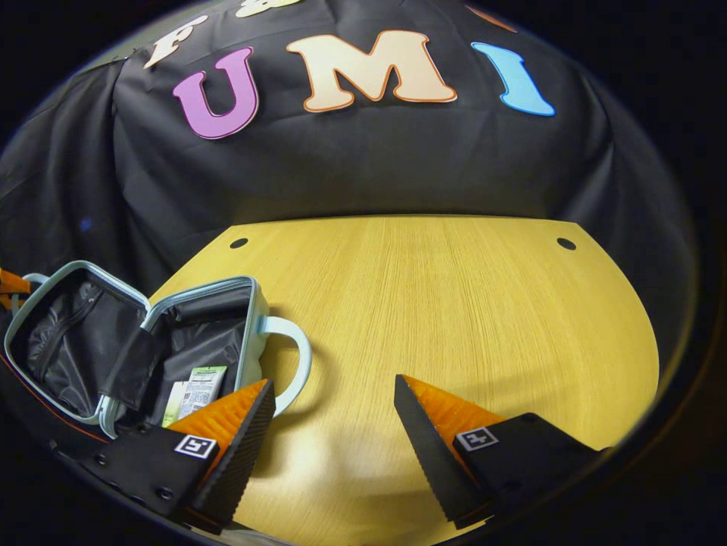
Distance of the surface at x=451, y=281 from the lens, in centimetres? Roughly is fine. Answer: 42 centimetres.
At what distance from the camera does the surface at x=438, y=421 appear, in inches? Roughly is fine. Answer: 4 inches.
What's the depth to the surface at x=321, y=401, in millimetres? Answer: 255 millimetres.
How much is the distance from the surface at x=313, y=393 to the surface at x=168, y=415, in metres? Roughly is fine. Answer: 0.21 metres.
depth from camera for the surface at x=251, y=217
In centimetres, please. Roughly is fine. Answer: 71 centimetres.
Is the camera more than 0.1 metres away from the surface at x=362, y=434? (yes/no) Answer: Yes.
